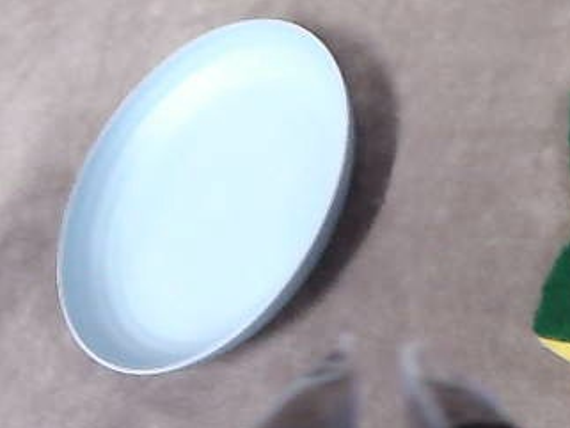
### How far does the point at (176,123) lie from the point of view of this shot (centimetres)?
48.2

### How far does the camera sit from the point at (554,173) (centimetres)?
32.0

### between the point at (80,47) and the point at (205,217) which is further from camera
point at (80,47)

### Quick check: how far is the point at (80,47) from the point at (176,123) (centimetres)?
17.5

